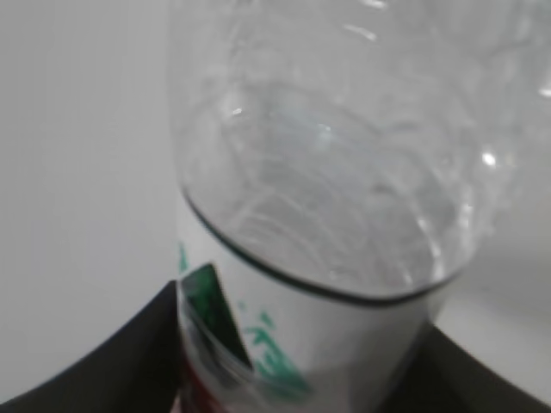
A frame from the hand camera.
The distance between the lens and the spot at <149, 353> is 9cm.
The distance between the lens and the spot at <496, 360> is 24cm.
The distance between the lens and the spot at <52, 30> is 29cm.
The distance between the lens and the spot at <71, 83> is 28cm.
